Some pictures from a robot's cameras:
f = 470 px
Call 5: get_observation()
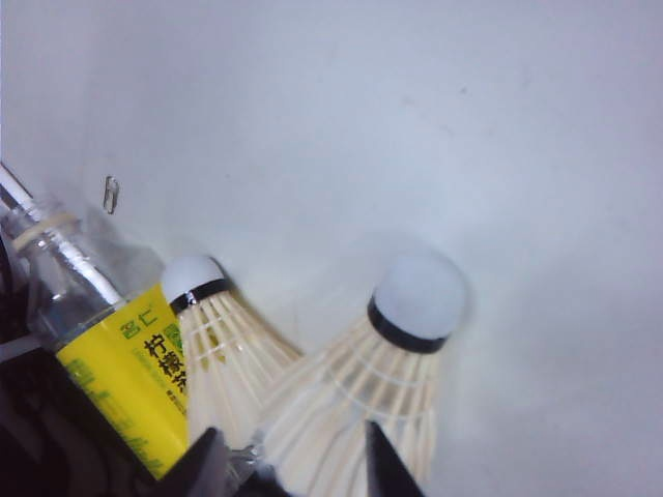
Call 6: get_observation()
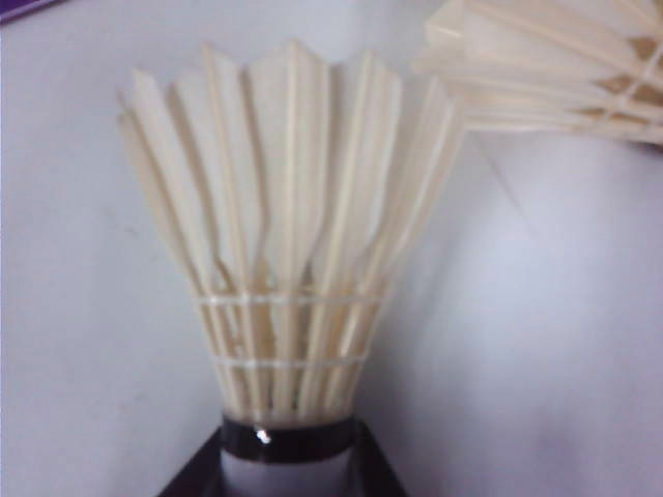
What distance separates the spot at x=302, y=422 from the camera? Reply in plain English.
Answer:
Maybe 3.1 in.
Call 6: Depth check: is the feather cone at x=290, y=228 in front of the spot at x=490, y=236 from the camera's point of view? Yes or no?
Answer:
yes
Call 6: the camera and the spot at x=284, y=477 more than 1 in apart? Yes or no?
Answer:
yes
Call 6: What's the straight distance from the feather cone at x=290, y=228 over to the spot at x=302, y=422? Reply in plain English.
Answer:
1.3 in or so.
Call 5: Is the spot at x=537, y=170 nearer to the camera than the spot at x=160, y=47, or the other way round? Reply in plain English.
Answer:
Should be the spot at x=537, y=170.
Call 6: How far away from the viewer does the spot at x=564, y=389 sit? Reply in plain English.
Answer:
Somewhere near 4.1 in.
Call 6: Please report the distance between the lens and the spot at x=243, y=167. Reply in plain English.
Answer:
The spot at x=243, y=167 sits about 2.8 in away.
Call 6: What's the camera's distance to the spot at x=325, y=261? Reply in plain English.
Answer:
3.0 in from the camera.
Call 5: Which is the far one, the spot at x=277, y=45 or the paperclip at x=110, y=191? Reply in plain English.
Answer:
It's the paperclip at x=110, y=191.
